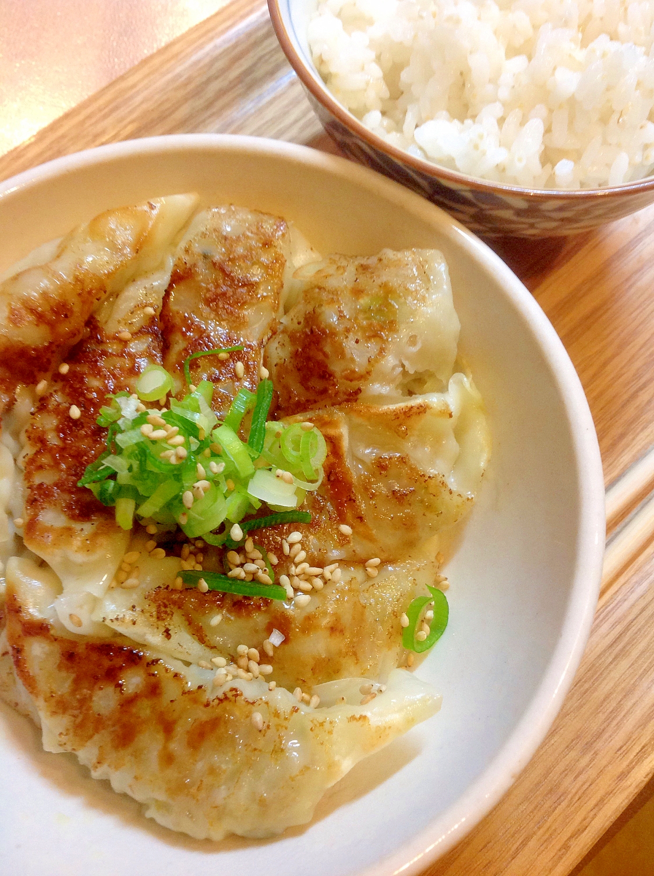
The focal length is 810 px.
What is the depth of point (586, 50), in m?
0.192
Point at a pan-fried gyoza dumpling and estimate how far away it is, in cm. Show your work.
Pixel: (226, 294)
Edges: (216, 410), (244, 208)
Span in the image = sqrt((244 - 216)**2 + (410 - 208)**2) = 204 px
Physical span ~ 4.5 cm
Distance from the camera = focal length * physical span / span in the image = 810 * 4.5 / 204 = 17.9 cm
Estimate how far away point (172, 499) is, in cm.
15.8
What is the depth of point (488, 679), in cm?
16.2
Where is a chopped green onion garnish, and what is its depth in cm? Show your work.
Pixel: (208, 447)
Edges: (104, 451), (322, 474)
Span in the image = sqrt((322 - 104)**2 + (474 - 451)**2) = 219 px
Physical span ~ 4.3 cm
Distance from the camera = focal length * physical span / span in the image = 810 * 4.3 / 219 = 15.9 cm
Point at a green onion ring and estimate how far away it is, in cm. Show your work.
Pixel: (434, 624)
Edges: (412, 650), (440, 590)
Span in the image = sqrt((440 - 412)**2 + (650 - 590)**2) = 66 px
Physical span ~ 1.4 cm
Distance from the camera = focal length * physical span / span in the image = 810 * 1.4 / 66 = 17.2 cm
